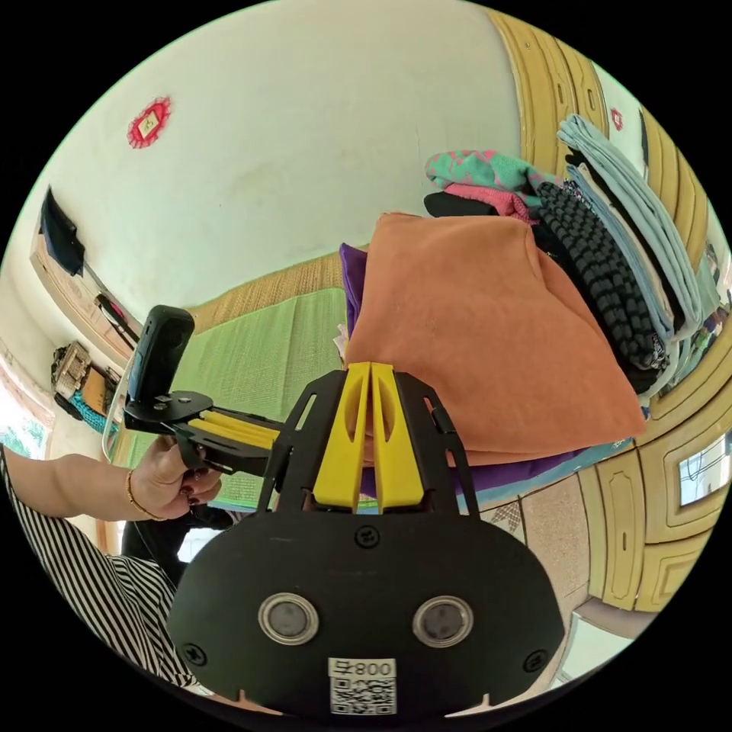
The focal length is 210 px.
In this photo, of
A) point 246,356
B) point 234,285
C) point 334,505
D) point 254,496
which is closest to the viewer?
point 334,505

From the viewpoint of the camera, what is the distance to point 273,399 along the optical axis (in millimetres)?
547

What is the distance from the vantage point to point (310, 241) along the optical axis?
2.776ft

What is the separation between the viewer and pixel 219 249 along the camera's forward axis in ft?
2.55

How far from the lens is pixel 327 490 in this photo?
6.0 centimetres

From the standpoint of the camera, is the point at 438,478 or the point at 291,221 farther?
the point at 291,221

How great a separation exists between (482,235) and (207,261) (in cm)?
117.7

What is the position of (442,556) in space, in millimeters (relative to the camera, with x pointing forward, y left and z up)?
(39, -18, -46)

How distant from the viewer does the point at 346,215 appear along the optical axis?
762 mm

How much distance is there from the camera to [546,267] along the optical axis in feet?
0.81

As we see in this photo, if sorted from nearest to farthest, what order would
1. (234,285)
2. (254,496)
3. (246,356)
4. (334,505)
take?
(334,505) < (254,496) < (246,356) < (234,285)

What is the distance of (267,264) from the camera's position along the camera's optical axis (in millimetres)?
907

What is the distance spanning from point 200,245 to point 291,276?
51.1 centimetres

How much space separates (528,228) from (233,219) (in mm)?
1045

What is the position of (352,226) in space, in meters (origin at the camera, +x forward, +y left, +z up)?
(0.809, 0.071, 0.624)

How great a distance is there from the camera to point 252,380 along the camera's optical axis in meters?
0.61

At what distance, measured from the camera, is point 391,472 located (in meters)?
0.07

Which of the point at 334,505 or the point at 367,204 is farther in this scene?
the point at 367,204

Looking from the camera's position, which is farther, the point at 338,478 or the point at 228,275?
the point at 228,275

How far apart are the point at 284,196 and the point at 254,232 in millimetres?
216

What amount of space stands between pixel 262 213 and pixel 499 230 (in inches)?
35.73

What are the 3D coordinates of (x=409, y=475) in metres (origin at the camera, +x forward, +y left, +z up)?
(0.065, -0.014, -0.035)

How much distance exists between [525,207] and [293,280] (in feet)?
2.89
